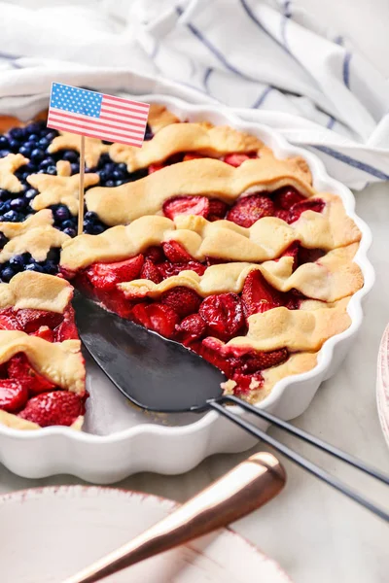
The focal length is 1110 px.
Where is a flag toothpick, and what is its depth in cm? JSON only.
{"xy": [96, 121], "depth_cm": 67.7}
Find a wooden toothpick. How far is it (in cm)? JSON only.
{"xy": [81, 187], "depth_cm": 68.8}
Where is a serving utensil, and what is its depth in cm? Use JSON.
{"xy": [197, 515], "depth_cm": 54.4}
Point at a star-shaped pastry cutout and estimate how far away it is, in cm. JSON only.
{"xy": [59, 188], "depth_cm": 70.5}
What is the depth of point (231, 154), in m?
0.74
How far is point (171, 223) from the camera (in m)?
0.69
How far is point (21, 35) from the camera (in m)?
0.80
